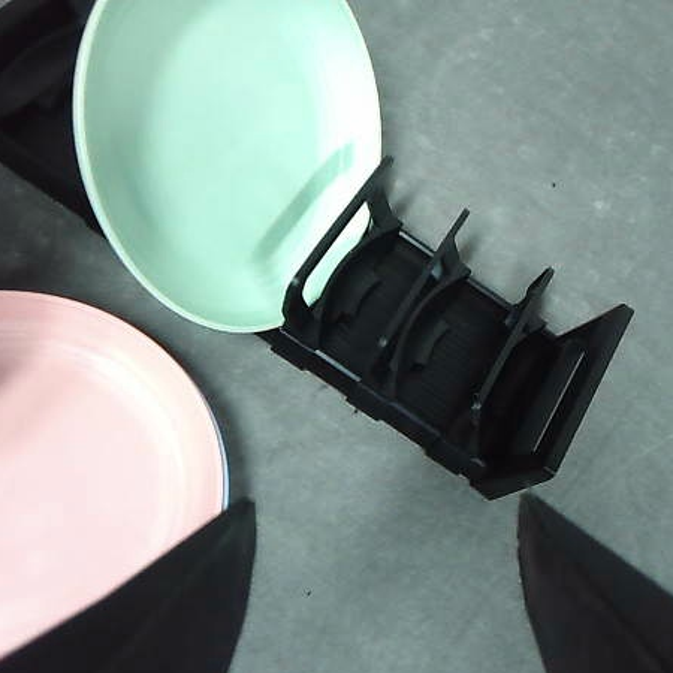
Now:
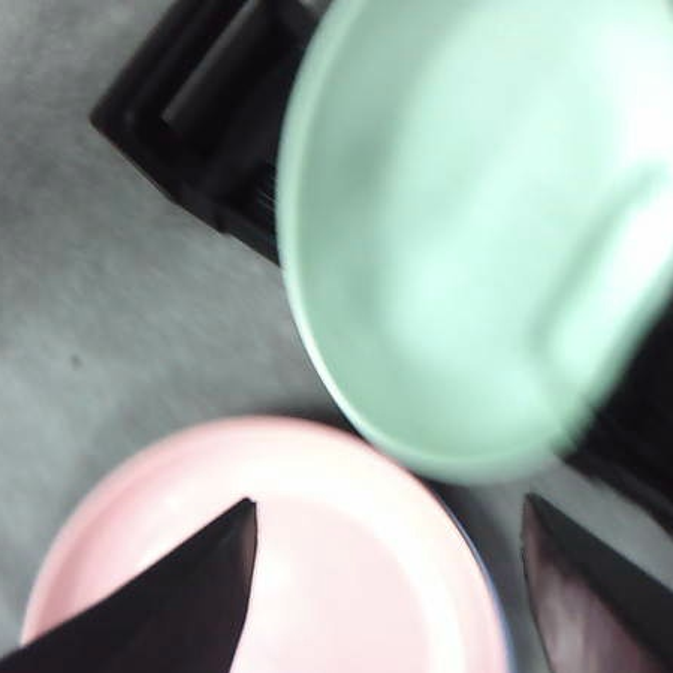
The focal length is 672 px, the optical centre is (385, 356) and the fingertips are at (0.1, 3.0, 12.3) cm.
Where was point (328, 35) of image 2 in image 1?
out of view
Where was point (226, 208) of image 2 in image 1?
out of view
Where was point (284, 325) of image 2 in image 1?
[41, 238]
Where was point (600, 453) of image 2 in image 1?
[304, 341]
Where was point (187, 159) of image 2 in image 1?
out of view
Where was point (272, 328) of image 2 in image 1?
[29, 238]
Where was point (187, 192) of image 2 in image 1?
out of view
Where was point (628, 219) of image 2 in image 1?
[326, 181]
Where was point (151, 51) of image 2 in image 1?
out of view
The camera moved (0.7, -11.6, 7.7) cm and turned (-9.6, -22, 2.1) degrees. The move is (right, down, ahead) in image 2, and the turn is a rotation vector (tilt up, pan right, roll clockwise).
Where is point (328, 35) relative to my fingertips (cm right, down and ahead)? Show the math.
Same point in image 1: out of view, so can't triangulate
Estimated depth ≈ 19.3 cm
Right of the camera = (x − centre x) × depth / focal length = (328 − 385) × 19.3 / 672 = -1.6 cm
Down from the camera = (y − centre y) × depth / focal length = (35 − 356) × 19.3 / 672 = -9.2 cm
From the fingertips = (right, down, depth) − fingertips = (-1.6, -9.2, 19.3) − (0.1, 3.0, 12.3) = (-1.7, -12.2, 7.0) cm
Is that point where the fingertips would close? no
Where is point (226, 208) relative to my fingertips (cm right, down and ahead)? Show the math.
Same point in image 1: out of view, so can't triangulate
Estimated depth ≈ 33.1 cm
Right of the camera = (x − centre x) × depth / focal length = (226 − 385) × 33.1 / 672 = -7.8 cm
Down from the camera = (y − centre y) × depth / focal length = (208 − 356) × 33.1 / 672 = -7.3 cm
From the fingertips = (right, down, depth) − fingertips = (-7.8, -7.3, 33.1) − (0.1, 3.0, 12.3) = (-7.9, -10.3, 20.8) cm
Is that point where the fingertips would close? no
